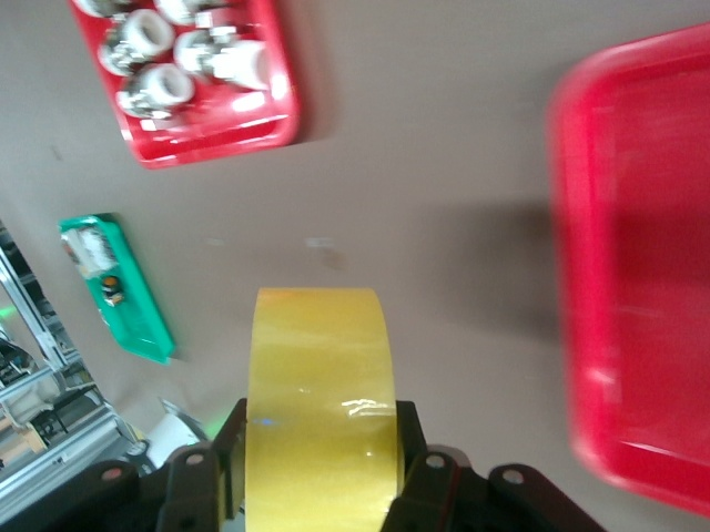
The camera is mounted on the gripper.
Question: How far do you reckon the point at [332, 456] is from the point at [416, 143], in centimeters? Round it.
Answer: ~28 centimeters

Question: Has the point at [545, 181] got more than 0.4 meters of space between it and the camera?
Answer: no

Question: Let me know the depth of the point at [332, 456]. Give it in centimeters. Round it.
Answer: ~14 centimeters

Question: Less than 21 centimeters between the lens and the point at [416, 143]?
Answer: no

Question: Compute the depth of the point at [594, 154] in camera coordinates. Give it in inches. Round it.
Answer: ~11 inches

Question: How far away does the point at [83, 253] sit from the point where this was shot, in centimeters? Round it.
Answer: ~86 centimeters

